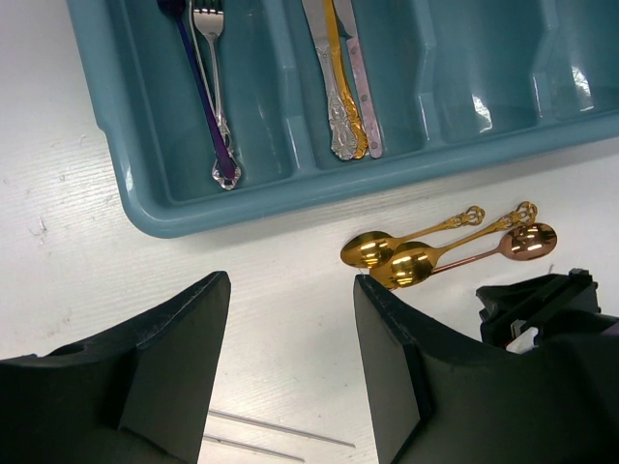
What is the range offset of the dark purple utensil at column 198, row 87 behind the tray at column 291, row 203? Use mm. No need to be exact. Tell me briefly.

Just about 58 mm.

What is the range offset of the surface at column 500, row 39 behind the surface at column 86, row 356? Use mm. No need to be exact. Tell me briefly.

Just about 304 mm.

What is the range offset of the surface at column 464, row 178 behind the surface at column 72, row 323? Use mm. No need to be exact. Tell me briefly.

Just about 66 mm.

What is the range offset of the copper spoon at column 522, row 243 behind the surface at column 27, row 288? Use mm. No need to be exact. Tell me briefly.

Just about 74 mm.

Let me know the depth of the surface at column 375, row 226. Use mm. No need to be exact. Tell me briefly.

381 mm or so.

